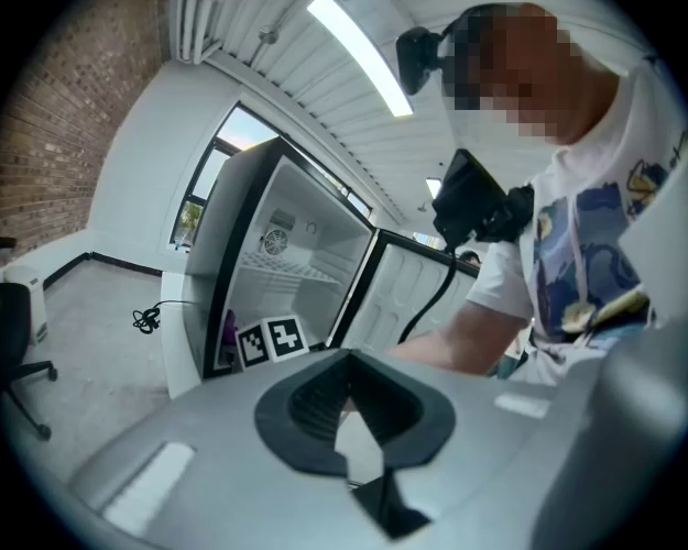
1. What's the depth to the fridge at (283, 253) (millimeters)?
About 507 millimeters.
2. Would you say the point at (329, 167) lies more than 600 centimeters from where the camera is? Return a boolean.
false
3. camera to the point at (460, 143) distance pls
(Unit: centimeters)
The point at (460, 143) sits about 126.6 centimeters away.
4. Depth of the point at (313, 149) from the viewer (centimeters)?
Approximately 219.7 centimeters.
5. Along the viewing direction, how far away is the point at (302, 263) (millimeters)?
Roughly 589 millimeters from the viewpoint.
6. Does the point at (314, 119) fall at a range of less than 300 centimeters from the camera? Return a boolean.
true
